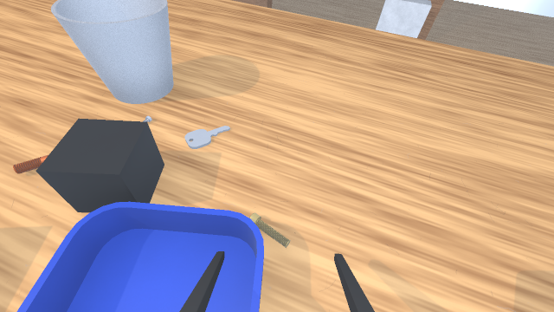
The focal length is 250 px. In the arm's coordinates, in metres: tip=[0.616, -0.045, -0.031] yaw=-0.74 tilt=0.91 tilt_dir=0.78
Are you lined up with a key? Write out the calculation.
Key: pixel (202, 137)
Spot straight below the gripper: (276, 272)
Gap right in the image ≈ -0.071 m
Gap up in the image ≈ 0.115 m
Image right, in the arm's axes = (cos(yaw), sin(yaw)) = (cos(-0.74), sin(-0.74)) = (0.738, -0.674)
Image up, in the arm's axes = (-sin(yaw), cos(yaw)) = (0.674, 0.738)
Move = gap right × image right + gap up × image up = -0.071 × (0.738, -0.674) + 0.115 × (0.674, 0.738) = (0.025, 0.133) m
Target = tip + move = (0.616, -0.045) + (0.025, 0.133) = (0.641, 0.088) m
Distance to move = √(0.025² + 0.133²) = 0.135 m
Lined up (within 0.02 m)? 0.135 ≥ 0.02, so no
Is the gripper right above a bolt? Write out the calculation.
Bolt: pixel (269, 230)
Spot straight below the gripper: (276, 272)
Gap right in the image ≈ -0.005 m
Gap up in the image ≈ 0.025 m
Image right, in the arm's axes = (cos(yaw), sin(yaw)) = (cos(-0.74), sin(-0.74)) = (0.738, -0.674)
Image up, in the arm's axes = (-sin(yaw), cos(yaw)) = (0.674, 0.738)
Move = gap right × image right + gap up × image up = -0.005 × (0.738, -0.674) + 0.025 × (0.674, 0.738) = (0.013, 0.022) m
Target = tip + move = (0.616, -0.045) + (0.013, 0.022) = (0.629, -0.023) m
Distance to move = √(0.013² + 0.022²) = 0.026 m
Lined up (within 0.02 m)? 0.026 ≥ 0.02, so no
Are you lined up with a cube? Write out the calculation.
Cube: pixel (104, 164)
Spot straight below the gripper: (276, 272)
Gap right in the image ≈ -0.108 m
Gap up in the image ≈ 0.042 m
Image right, in the arm's axes = (cos(yaw), sin(yaw)) = (cos(-0.74), sin(-0.74)) = (0.738, -0.674)
Image up, in the arm's axes = (-sin(yaw), cos(yaw)) = (0.674, 0.738)
Move = gap right × image right + gap up × image up = -0.108 × (0.738, -0.674) + 0.042 × (0.674, 0.738) = (-0.051, 0.104) m
Target = tip + move = (0.616, -0.045) + (-0.051, 0.104) = (0.565, 0.059) m
Distance to move = √((-0.051)² + 0.104²) = 0.116 m
Lined up (within 0.02 m)? 0.116 ≥ 0.02, so no
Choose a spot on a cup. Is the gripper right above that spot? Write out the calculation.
Cup: pixel (123, 44)
Spot straight below the gripper: (276, 272)
Gap right in the image ≈ -0.137 m
Gap up in the image ≈ 0.154 m
Image right, in the arm's axes = (cos(yaw), sin(yaw)) = (cos(-0.74), sin(-0.74)) = (0.738, -0.674)
Image up, in the arm's axes = (-sin(yaw), cos(yaw)) = (0.674, 0.738)
Move = gap right × image right + gap up × image up = -0.137 × (0.738, -0.674) + 0.154 × (0.674, 0.738) = (0.003, 0.206) m
Target = tip + move = (0.616, -0.045) + (0.003, 0.206) = (0.619, 0.161) m
Distance to move = √(0.003² + 0.206²) = 0.206 m
Lined up (within 0.02 m)? 0.206 ≥ 0.02, so no
